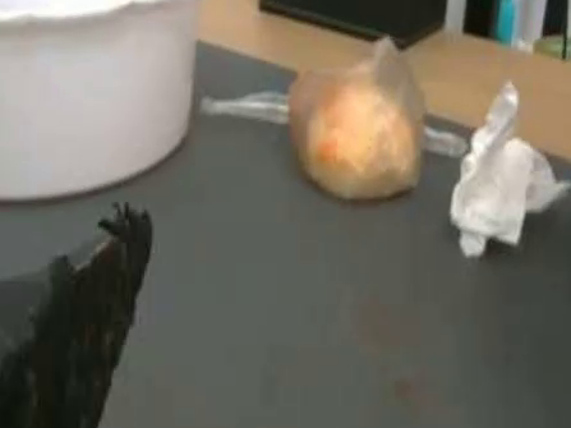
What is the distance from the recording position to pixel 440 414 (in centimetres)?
28.1

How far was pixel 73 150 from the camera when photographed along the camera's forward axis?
396 millimetres

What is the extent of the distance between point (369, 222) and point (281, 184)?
0.234 ft

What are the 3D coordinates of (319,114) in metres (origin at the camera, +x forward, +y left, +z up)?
(0.414, -0.024, 0.049)

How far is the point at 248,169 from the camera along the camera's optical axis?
0.458 m

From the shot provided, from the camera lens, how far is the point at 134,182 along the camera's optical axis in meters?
0.443

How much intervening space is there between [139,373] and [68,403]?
213 millimetres

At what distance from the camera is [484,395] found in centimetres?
28.8

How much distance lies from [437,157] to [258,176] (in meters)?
0.139

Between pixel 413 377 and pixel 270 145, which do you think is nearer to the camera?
pixel 413 377

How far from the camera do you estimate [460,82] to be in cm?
61.4

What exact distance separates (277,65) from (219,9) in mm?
199

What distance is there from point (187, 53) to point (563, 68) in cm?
44.3

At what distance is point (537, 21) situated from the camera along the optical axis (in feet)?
4.485

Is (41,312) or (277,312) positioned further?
(277,312)

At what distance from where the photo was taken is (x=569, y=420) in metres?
0.274

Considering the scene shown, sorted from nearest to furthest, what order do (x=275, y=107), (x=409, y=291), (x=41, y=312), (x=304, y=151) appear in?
1. (x=41, y=312)
2. (x=409, y=291)
3. (x=304, y=151)
4. (x=275, y=107)

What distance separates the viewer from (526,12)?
1.323 metres

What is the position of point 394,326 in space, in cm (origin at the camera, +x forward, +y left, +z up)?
(32.7, -5.8, -4.5)

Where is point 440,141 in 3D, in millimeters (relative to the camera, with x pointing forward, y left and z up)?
(485, -123, 44)

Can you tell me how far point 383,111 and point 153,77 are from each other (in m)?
0.149

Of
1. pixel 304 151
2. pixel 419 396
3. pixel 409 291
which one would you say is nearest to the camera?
pixel 419 396
